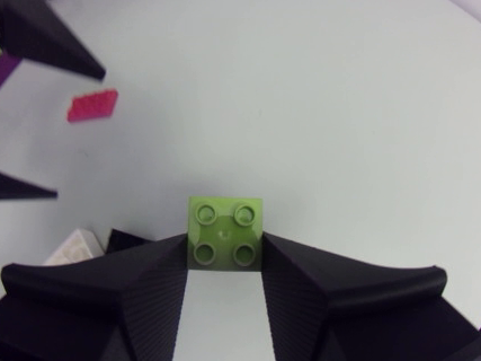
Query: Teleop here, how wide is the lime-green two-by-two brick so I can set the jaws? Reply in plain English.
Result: It's about 0.031 m across.
